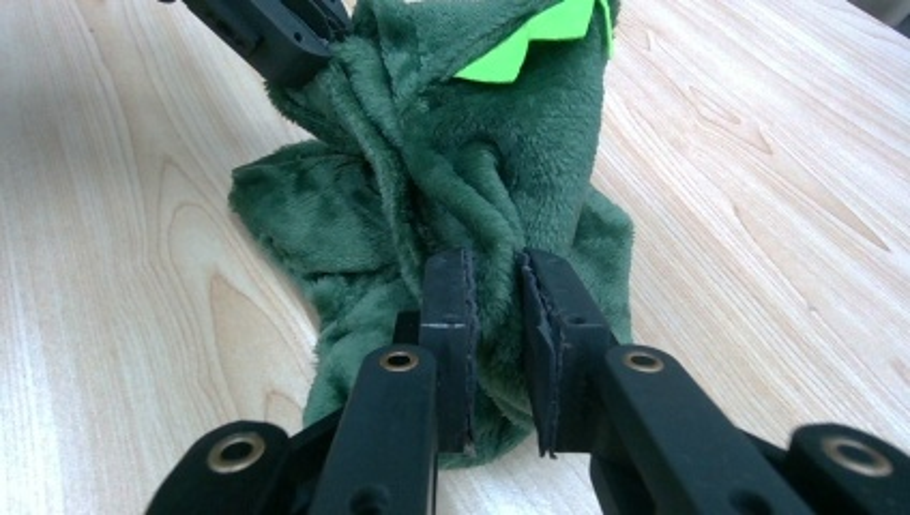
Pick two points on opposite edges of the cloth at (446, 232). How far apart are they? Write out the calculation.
Physical span ≈ 14.4 cm
Opposite edges: (252, 232), (632, 232)
Apparent span = 632 - 252 = 380 px
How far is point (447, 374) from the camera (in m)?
0.074
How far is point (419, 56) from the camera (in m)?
0.125
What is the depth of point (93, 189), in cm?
20.8
